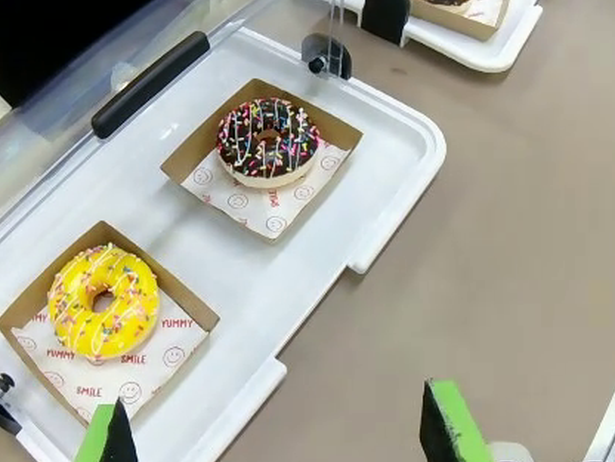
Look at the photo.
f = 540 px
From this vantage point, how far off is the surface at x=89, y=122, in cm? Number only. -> 28.7
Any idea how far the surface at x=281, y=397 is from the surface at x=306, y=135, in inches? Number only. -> 9.1
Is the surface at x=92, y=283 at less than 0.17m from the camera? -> No
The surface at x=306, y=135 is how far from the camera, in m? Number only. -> 0.481
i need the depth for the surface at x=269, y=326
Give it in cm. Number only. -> 42.7
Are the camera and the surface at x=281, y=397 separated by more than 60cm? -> No
